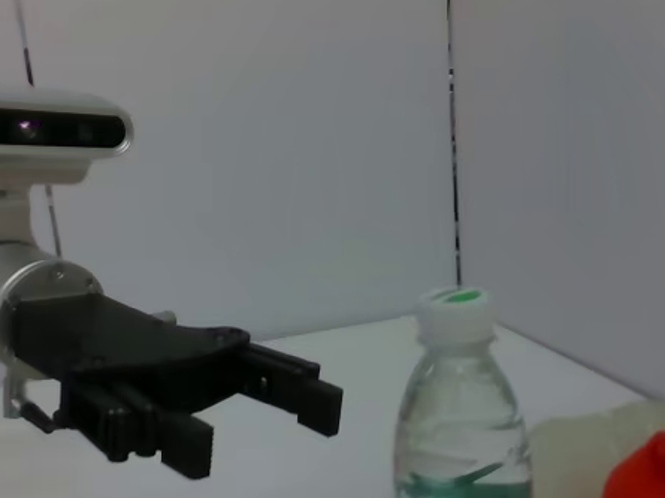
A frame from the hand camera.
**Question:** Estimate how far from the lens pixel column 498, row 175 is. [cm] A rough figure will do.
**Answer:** I'd say 87 cm.

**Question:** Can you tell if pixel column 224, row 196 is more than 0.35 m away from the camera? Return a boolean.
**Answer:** True

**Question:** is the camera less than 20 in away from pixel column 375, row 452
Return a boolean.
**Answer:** False

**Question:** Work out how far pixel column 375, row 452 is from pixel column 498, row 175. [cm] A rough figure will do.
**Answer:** Around 34 cm.

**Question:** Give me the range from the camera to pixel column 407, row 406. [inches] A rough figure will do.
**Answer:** 15 in, roughly.

